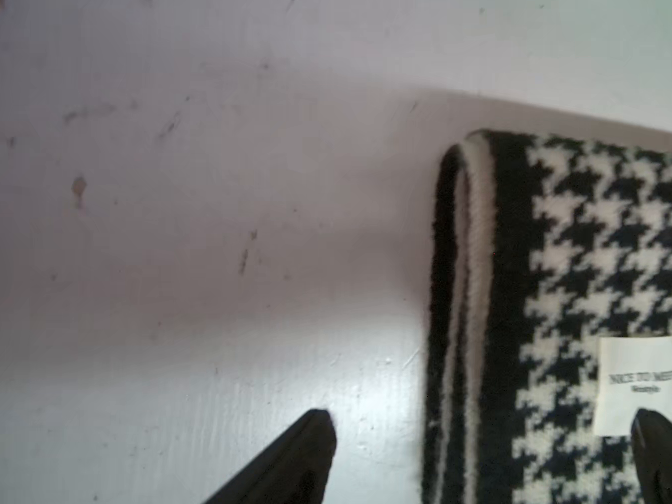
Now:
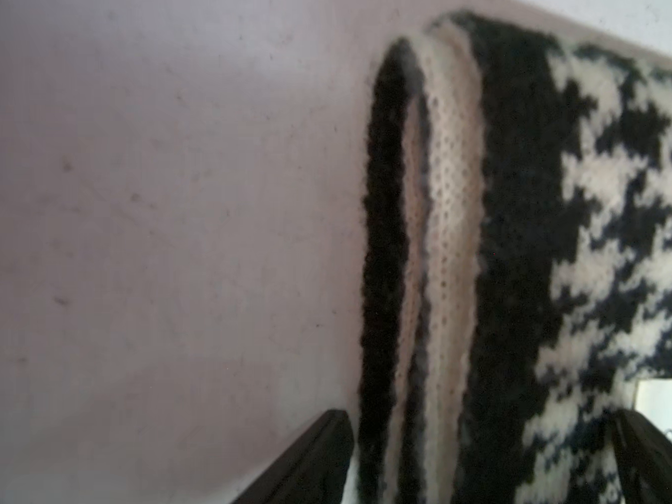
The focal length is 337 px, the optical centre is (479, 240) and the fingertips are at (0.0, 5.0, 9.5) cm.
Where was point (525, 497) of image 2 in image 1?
[523, 398]
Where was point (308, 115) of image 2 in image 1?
[403, 179]
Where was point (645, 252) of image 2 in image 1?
[589, 248]
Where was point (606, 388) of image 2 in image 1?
[577, 337]
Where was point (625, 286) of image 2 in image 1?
[578, 267]
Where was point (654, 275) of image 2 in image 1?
[597, 262]
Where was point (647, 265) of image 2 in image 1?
[591, 256]
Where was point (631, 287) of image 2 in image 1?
[582, 268]
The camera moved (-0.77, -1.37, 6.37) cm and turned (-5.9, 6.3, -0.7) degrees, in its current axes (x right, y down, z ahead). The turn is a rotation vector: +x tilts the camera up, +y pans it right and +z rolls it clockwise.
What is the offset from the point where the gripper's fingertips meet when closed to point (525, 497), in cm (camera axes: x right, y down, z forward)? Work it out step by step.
In image 1: (523, 398)
Lens distortion: small
Without the rotation = (523, 398) rotated by (5.9, -6.3, 0.7) degrees = (483, 357)
Shift in y = 357 - 497 = -140 px
Pixels from centre = 357 - 240 = 117 px
Depth = (focal length · move down - pixels from centre · move ahead) / shift = (337 · (-1.37) - 117 · 6.37) / (-140) = (-461.69 - 745.29) / (-140) = -1206.98 / (-140) = 8.6 cm
Right of the camera ≈ 1.2 cm
Down from the camera ≈ 6.2 cm
From the fingertips = (right, down, depth) - fingertips = (1.2, 6.2, 8.6) - (0.0, 5.0, 9.5) = (1.2, 1.2, -0.9) cm
Would closing now pinch that exact spot? yes
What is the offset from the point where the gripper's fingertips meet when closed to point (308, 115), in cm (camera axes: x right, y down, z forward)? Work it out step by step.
In image 1: (403, 179)
Lens distortion: small
Without the rotation = (403, 179) rotated by (5.9, -6.3, 0.7) degrees = (361, 138)
Shift in x = 361 - 308 = 53 px
Pixels from centre = 361 - 479 = -118 px
Depth = (focal length · move right - pixels from centre · move ahead) / shift = (337 · (-0.77) - (-118) · 6.37) / 53 = (-259.49 - (-751.66)) / 53 = 492.17 / 53 = 9.3 cm
Right of the camera ≈ -4.7 cm
Down from the camera ≈ -3.2 cm
From the fingertips = (right, down, depth) - fingertips = (-4.7, -3.2, 9.3) - (0.0, 5.0, 9.5) = (-4.7, -8.2, -0.2) cm
Would closing now pinch that exact spot? no
